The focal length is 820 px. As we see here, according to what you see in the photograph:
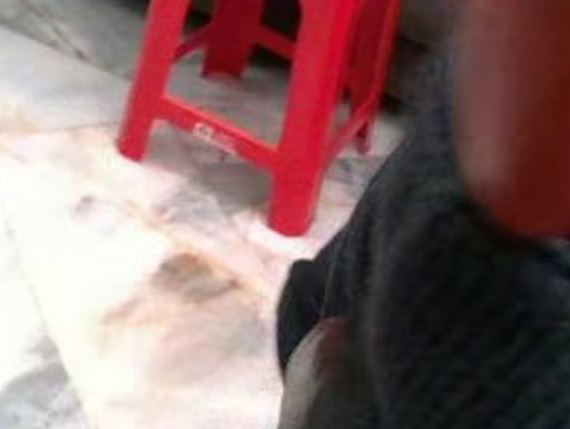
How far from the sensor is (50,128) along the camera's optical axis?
1.235 meters

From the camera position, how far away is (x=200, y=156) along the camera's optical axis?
1.285m

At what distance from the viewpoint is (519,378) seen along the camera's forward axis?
0.175ft

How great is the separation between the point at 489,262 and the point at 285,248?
1131 mm

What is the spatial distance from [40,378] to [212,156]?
0.484m

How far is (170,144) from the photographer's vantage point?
1.285 m

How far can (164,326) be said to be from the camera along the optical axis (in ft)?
3.352

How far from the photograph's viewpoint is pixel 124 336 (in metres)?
0.996

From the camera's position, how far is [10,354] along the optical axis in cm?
94.1

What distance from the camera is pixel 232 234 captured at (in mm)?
1176

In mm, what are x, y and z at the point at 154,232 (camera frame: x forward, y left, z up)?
(1138, 175, -27)

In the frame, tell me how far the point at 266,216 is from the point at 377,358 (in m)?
1.165

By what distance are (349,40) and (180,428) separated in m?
0.555

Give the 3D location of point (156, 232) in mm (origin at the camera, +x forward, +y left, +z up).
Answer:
(1139, 173, -27)

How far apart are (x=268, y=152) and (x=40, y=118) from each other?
34.4 cm

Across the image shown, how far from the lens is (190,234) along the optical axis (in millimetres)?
1154

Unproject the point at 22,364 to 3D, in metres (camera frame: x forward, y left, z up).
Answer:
(0.936, 0.292, -0.170)
